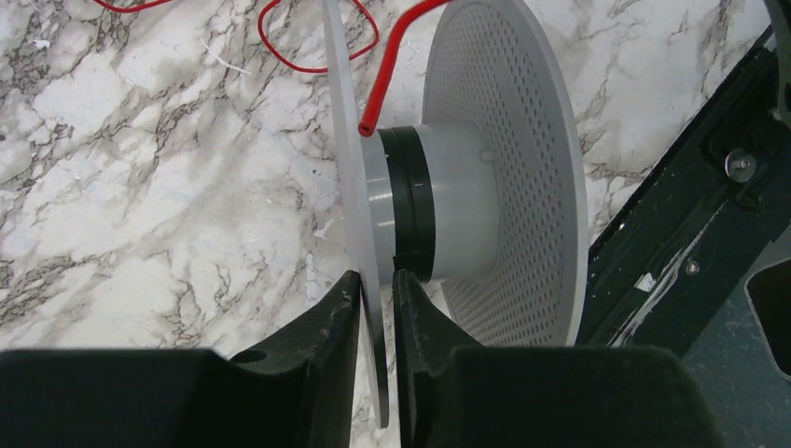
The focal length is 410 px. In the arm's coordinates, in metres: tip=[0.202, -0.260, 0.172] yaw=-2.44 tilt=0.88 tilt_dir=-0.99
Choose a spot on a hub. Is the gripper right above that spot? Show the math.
Hub: at (438, 200)
Spot straight below the gripper: (356, 254)
Offset right in the picture ≈ 0.027 m
Offset up in the picture ≈ 0.031 m
Picture right, in the arm's axes = (cos(yaw), sin(yaw)) = (cos(-2.44), sin(-2.44)) = (-0.764, -0.645)
Picture up, in the arm's axes = (-sin(yaw), cos(yaw)) = (0.645, -0.764)
Move = offset right · picture right + offset up · picture up = 0.027 · (-0.764, -0.645) + 0.031 · (0.645, -0.764) = (-0.001, -0.041) m
Target = tip + move = (0.202, -0.260) + (-0.001, -0.041) = (0.201, -0.301) m
Distance to move = √((-0.001)² + (-0.041)²) = 0.041 m
Lined up (within 0.02 m)? 0.041 ≥ 0.02, so no
